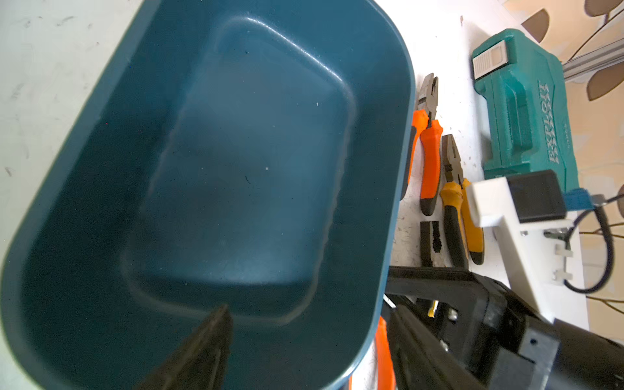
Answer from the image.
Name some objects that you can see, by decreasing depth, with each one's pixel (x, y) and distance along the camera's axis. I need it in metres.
1. orange pliers: [424, 126]; 0.251 m
2. dark blue plastic bin: [249, 156]; 0.171 m

